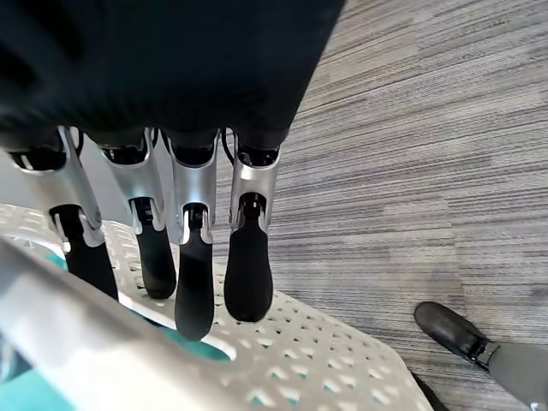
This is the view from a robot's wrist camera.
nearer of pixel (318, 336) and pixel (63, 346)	pixel (63, 346)
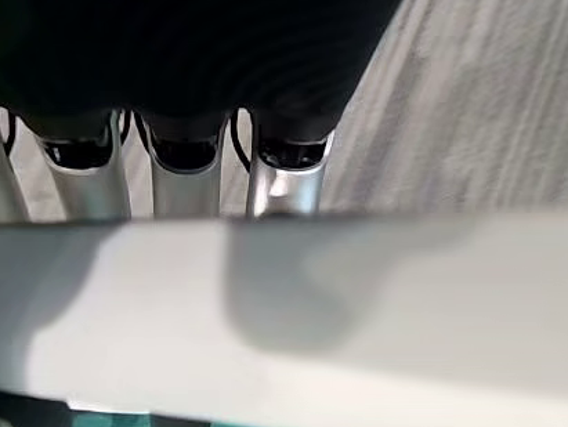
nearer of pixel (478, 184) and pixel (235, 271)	pixel (235, 271)
